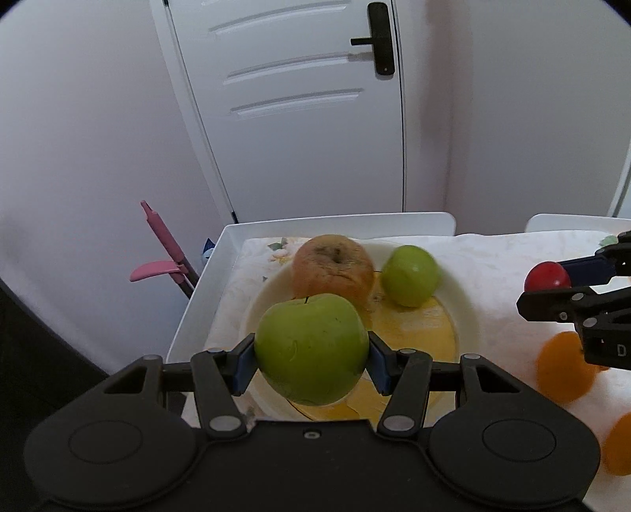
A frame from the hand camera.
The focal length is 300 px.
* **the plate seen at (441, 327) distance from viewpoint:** 23.9 cm
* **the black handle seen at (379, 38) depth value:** 71.1 cm
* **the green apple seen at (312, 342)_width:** 4.8 cm
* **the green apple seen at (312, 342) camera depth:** 11.3 cm
